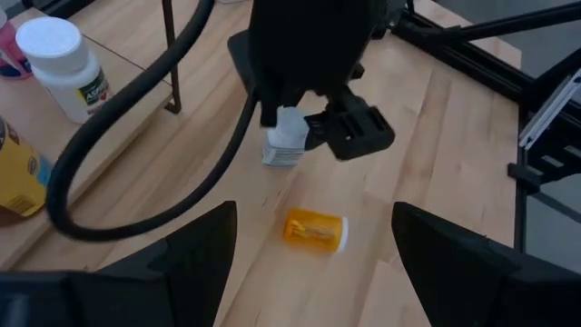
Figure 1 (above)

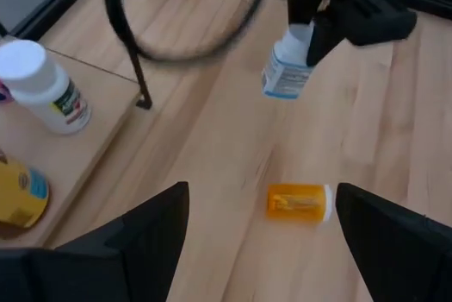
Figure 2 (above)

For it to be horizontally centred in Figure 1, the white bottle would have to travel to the right.
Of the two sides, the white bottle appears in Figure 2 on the left.
